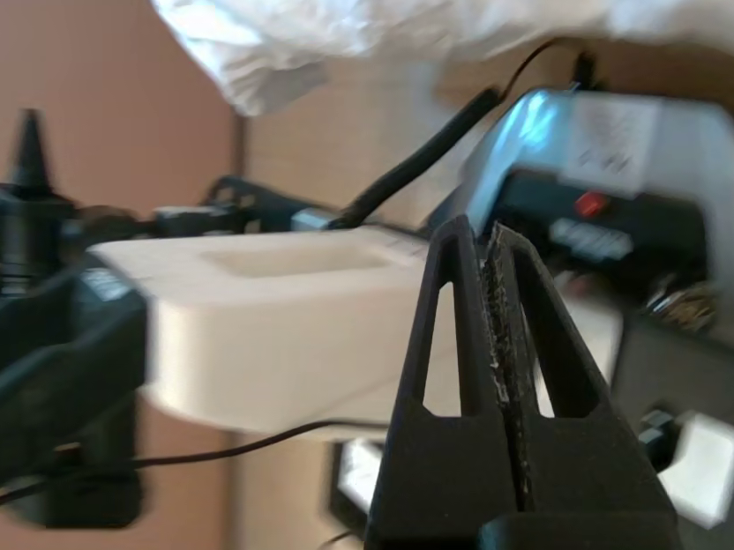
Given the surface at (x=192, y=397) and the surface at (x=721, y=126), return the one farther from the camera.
surface at (x=721, y=126)
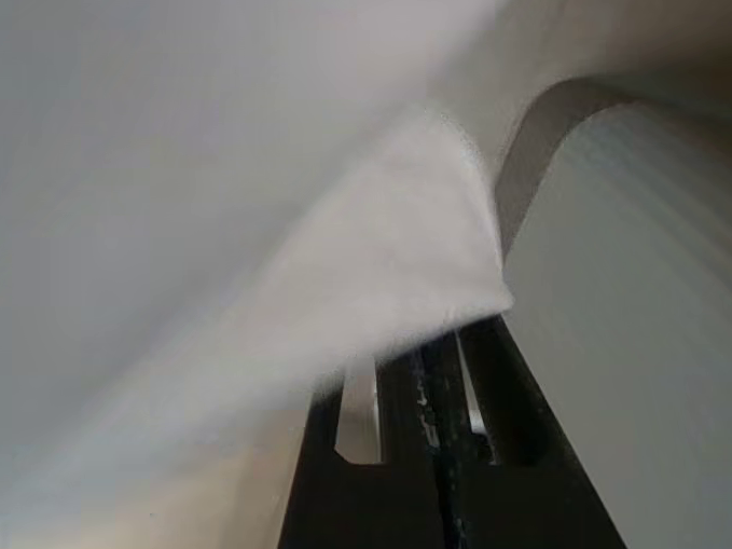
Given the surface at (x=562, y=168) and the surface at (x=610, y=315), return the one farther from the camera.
surface at (x=562, y=168)
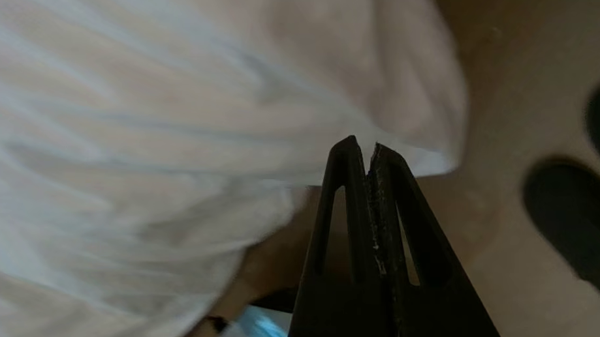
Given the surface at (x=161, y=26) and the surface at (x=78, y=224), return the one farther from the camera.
surface at (x=78, y=224)
